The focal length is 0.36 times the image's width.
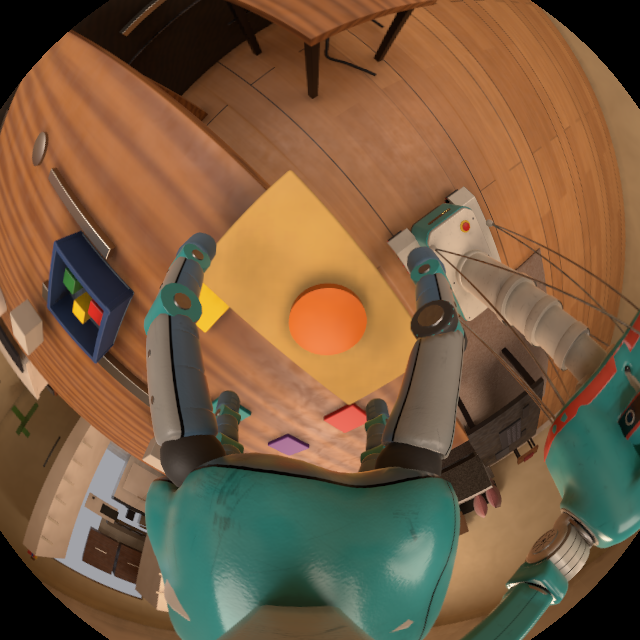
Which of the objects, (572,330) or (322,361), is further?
(572,330)

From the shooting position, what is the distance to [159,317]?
0.050 m

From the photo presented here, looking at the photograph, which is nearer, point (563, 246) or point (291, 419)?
point (291, 419)

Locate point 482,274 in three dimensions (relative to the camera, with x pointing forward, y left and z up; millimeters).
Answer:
(613, -529, 148)

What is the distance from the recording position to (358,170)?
0.785 meters

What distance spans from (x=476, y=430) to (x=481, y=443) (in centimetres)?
29.0

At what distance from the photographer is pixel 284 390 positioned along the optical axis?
0.274 metres

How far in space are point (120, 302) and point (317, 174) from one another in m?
0.856

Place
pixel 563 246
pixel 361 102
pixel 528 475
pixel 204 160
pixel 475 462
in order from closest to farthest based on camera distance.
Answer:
pixel 204 160
pixel 361 102
pixel 563 246
pixel 475 462
pixel 528 475

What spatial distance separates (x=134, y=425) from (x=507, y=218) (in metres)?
1.655

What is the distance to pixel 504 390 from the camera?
4.986 feet

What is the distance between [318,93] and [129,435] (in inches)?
50.94

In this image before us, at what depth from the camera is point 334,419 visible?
0.966 ft

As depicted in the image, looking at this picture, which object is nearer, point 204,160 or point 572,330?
point 204,160

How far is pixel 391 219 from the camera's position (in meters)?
0.889

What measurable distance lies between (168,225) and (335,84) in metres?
0.974

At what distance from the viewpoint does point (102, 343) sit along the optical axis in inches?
7.46

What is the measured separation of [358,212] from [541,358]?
203.9cm

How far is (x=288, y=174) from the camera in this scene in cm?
10.7

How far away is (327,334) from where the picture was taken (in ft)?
0.486

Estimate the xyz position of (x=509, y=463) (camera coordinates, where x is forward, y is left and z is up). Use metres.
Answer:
(2.310, -3.065, -2.321)

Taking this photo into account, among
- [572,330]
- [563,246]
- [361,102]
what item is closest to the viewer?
[572,330]

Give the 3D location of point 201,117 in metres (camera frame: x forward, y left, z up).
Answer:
(0.601, 0.490, 0.837)
